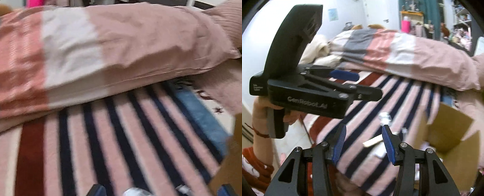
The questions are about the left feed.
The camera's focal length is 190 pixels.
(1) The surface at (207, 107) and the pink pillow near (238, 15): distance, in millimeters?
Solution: approx. 362 mm
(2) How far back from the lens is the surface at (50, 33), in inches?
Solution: approx. 19 in
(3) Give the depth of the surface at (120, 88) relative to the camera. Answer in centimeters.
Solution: approx. 52 cm
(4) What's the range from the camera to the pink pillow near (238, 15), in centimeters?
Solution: approx. 51 cm
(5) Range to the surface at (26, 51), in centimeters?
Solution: approx. 46 cm
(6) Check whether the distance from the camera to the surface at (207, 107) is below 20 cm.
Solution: no
